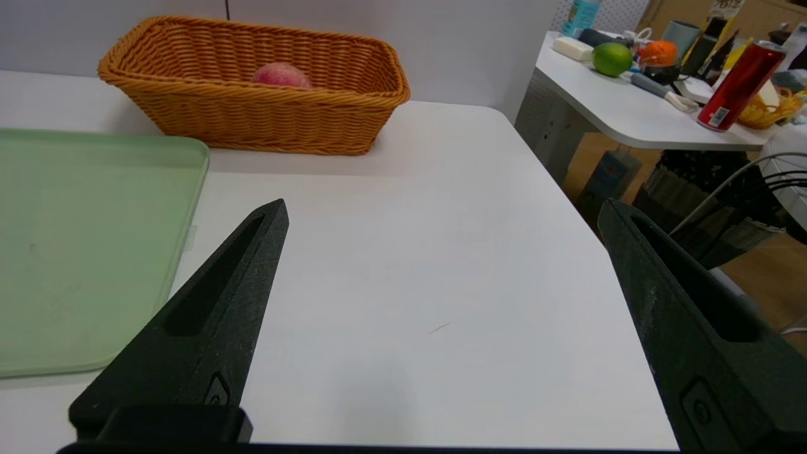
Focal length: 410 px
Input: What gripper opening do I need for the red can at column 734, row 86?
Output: 5.8 cm.
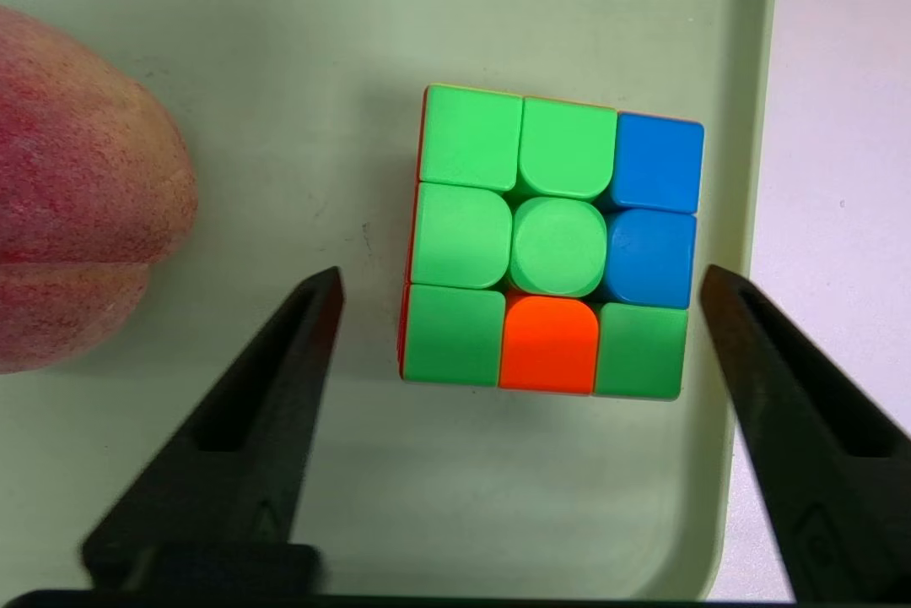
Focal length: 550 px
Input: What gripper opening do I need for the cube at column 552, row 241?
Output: 1.8 cm.
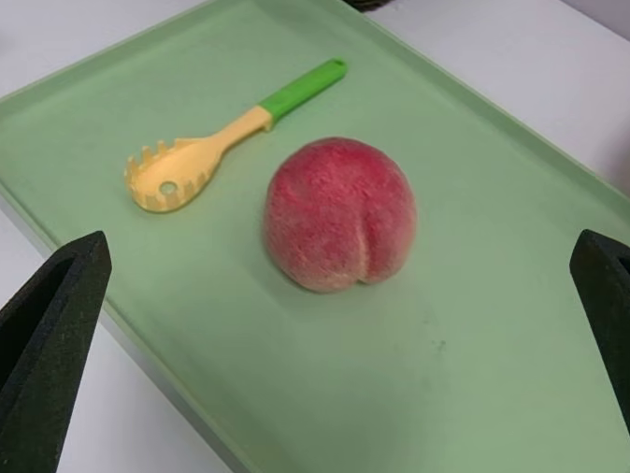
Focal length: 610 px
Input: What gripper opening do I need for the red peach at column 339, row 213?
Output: 7.0 cm.
